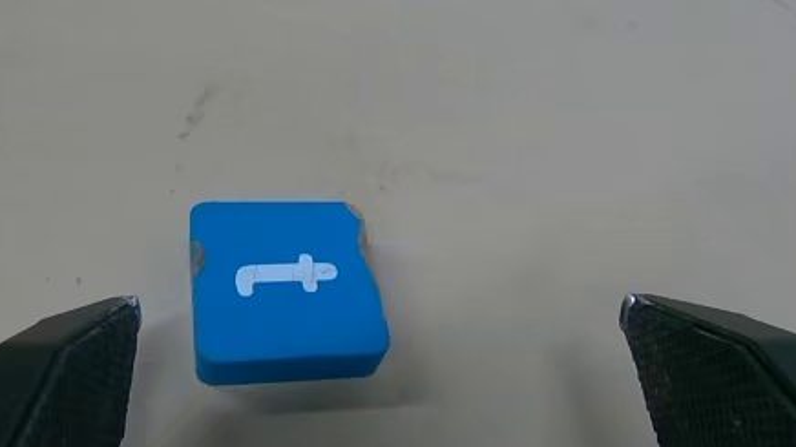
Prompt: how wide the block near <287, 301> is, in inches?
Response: I'd estimate 1.2 in.

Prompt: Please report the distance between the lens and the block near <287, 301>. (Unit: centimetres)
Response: About 11.6 cm.

